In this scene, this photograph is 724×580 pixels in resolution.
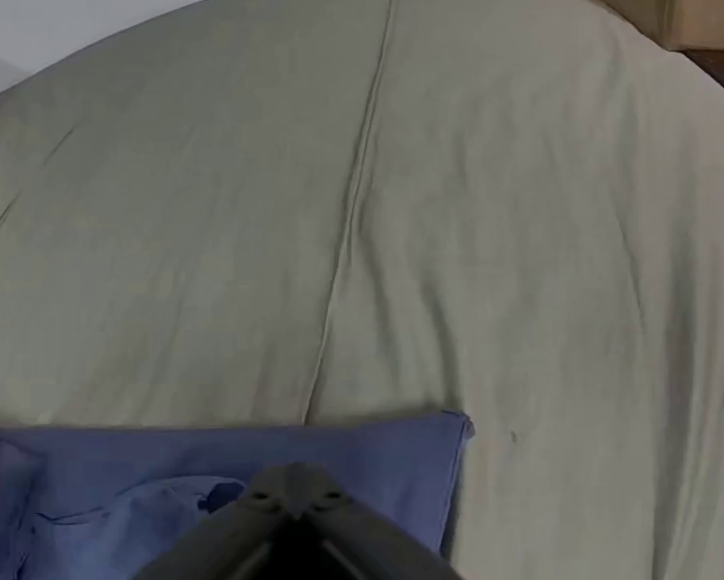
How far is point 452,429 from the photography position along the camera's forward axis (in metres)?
0.246

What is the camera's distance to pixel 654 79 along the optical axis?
1.403 feet

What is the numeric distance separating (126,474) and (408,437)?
180 mm

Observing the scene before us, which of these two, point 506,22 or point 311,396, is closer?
point 311,396

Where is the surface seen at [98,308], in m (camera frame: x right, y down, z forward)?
(-0.229, 0.017, 0.355)

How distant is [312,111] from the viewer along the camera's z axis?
0.468 meters

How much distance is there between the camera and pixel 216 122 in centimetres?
49.5

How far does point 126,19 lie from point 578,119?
102.6 centimetres

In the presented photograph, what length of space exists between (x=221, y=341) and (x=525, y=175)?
0.276 m

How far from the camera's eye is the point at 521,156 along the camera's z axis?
0.378m

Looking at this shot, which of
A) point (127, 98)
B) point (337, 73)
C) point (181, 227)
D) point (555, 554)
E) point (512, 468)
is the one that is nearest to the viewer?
point (555, 554)

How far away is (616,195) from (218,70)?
535mm

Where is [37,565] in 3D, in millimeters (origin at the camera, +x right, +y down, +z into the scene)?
(-201, 183, 210)

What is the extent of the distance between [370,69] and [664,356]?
1.409 feet

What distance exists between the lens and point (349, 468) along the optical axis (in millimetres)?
239

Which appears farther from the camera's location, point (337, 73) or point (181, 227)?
point (337, 73)

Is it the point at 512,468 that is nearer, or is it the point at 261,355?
the point at 512,468

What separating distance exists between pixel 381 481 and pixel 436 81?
0.408 metres

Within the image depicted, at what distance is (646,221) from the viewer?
31.9 cm

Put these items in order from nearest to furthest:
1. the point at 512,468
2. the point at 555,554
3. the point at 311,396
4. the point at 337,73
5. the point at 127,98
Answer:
1. the point at 555,554
2. the point at 512,468
3. the point at 311,396
4. the point at 337,73
5. the point at 127,98

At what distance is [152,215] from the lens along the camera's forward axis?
1.357ft

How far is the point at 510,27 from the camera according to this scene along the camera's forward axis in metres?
0.529

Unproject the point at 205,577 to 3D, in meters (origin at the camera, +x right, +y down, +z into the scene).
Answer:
(-0.023, 0.047, 0.062)
